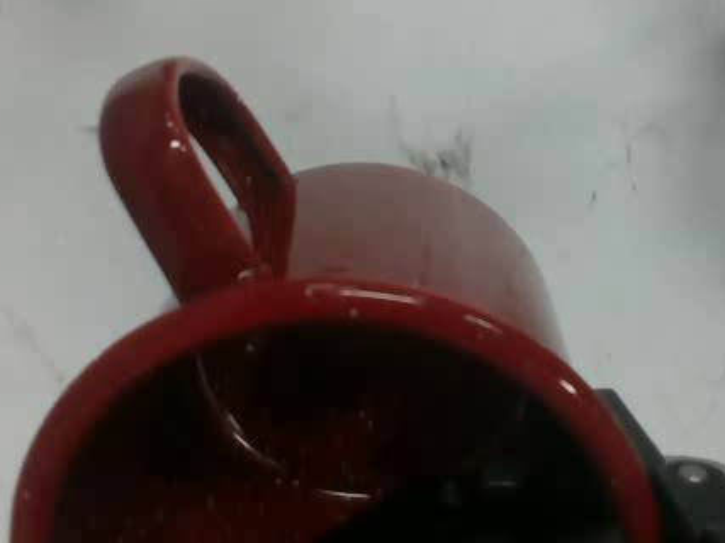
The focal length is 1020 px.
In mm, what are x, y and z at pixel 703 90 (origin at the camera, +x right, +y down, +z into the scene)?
(100, -53, 298)

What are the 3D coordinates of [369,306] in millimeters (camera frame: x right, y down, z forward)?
(1, 4, 121)

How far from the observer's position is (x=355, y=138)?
0.325 meters

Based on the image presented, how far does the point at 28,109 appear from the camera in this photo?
0.353 meters

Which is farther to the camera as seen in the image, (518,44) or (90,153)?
(90,153)

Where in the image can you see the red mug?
(374, 409)

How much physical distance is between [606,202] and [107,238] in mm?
165

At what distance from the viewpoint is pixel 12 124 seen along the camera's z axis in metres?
0.355

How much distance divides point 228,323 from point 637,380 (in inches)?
8.40

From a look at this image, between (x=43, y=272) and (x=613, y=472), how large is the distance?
268mm

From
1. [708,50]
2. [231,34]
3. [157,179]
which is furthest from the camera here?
[231,34]

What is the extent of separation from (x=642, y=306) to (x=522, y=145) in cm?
6.1

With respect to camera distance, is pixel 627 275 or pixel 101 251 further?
pixel 101 251

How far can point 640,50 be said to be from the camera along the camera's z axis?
0.988 feet

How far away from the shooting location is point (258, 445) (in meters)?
0.201

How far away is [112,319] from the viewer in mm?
352

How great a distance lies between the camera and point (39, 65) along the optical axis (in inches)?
13.80

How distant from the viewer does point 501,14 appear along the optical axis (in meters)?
0.310
